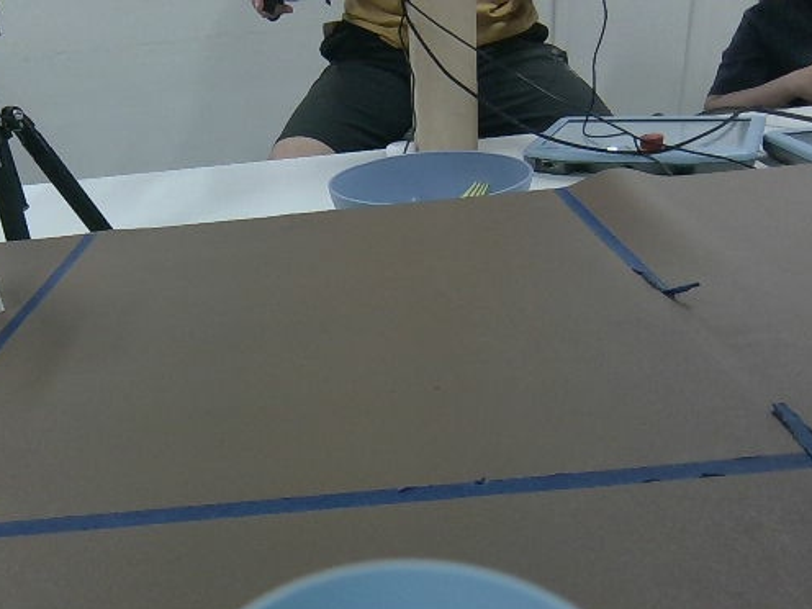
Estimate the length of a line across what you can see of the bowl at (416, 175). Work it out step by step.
True size: about 19.7 cm
Edges: (329, 185), (529, 167)
Size in the image = sqrt((529 - 329)^2 + (185 - 167)^2) = 201 px
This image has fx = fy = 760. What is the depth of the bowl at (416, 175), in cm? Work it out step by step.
Depth = focal length * true size / size in the image = 760 * 19.7 / 201 = 74.5 cm
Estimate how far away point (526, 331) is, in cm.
42.0
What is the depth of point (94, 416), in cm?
38.3
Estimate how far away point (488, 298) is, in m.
0.461
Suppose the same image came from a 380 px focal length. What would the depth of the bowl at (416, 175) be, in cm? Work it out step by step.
Depth = focal length * true size / size in the image = 380 * 19.7 / 201 = 37.2 cm
